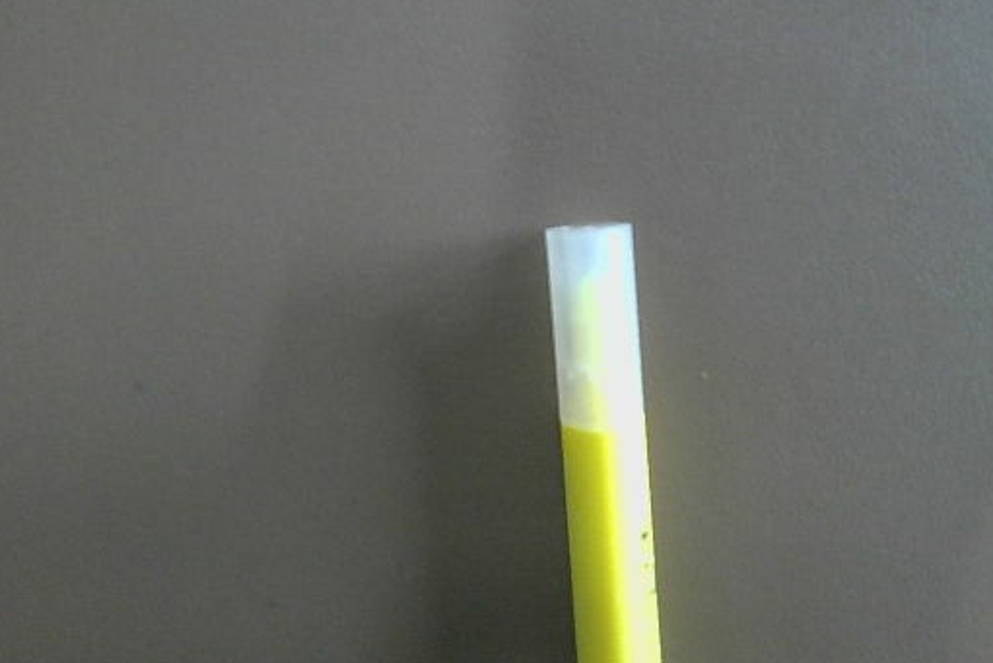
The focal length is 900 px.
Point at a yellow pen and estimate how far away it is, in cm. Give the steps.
Position in the image: (591, 269)
Edges: (563, 468), (645, 463)
Size in the image = √((645 - 563)² + (468 - 463)²) = 82 px
Actual size ≈ 1.5 cm
Distance from the camera = focal length × actual size / size in the image = 900 × 1.5 / 82 = 16.5 cm
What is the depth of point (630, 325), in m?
0.160
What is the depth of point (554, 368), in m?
0.170
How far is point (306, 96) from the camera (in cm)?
16.6
